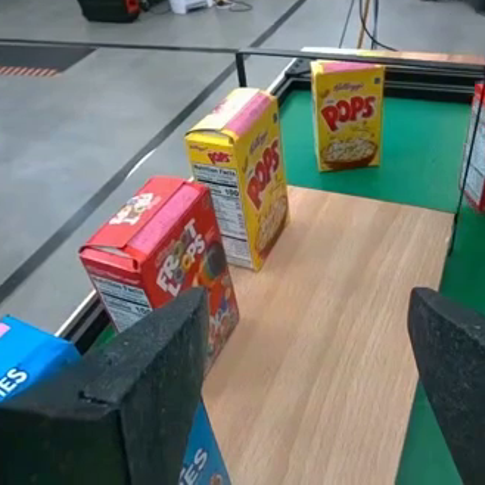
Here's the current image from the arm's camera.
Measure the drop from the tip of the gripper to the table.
The tips are 24.1 centimeters up.
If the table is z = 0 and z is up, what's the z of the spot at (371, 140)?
It's 3.5 centimeters up.
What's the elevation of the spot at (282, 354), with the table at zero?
It's 4.4 centimeters up.
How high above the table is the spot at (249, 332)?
It's 4.4 centimeters up.
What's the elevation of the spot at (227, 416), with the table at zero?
Its height is 4.4 centimeters.
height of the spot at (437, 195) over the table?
It's 0.0 centimeters up.
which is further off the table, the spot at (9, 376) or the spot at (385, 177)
It's the spot at (9, 376).
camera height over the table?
It's 32.8 centimeters up.
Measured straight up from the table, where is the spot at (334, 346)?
It's 4.4 centimeters up.
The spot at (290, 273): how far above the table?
It's 4.4 centimeters up.
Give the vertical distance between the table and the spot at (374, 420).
Its height is 4.4 centimeters.
